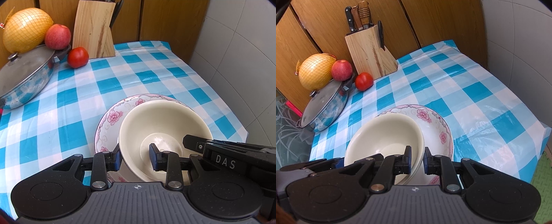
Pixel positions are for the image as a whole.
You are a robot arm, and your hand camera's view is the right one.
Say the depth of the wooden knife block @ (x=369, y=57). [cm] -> 40.5cm
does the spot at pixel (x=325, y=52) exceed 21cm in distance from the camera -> Yes
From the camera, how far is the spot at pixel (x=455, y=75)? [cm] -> 33.5cm
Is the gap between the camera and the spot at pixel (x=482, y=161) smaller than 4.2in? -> No
